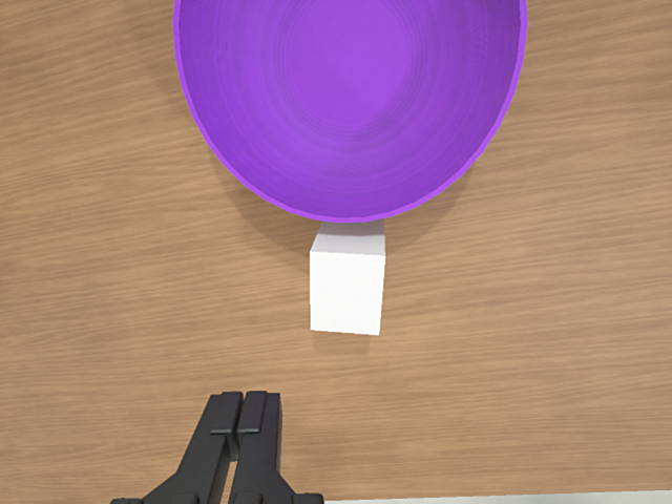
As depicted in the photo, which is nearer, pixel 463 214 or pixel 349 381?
pixel 463 214

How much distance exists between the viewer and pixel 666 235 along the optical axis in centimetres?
25.8

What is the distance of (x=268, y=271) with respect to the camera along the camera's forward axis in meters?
0.301

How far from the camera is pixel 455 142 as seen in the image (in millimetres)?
219

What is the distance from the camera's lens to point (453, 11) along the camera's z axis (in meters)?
0.207

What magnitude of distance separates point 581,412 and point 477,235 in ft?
0.624

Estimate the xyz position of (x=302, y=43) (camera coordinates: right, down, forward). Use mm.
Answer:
(-20, -125, 230)

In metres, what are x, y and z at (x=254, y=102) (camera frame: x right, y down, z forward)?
(-0.050, -0.092, 0.237)

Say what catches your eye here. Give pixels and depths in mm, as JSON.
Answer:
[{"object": "bowl", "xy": [349, 95], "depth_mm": 239}, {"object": "block", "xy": [348, 276], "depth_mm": 224}]

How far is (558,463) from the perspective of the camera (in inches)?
13.84

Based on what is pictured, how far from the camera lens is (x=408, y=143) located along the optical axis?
23.9 centimetres

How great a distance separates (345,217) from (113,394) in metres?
0.313

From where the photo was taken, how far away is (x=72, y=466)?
0.428 meters

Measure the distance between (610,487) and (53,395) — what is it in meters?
0.546

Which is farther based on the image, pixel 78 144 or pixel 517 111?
pixel 78 144

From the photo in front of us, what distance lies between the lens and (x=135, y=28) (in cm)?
24.0

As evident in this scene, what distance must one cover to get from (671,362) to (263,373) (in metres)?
0.330
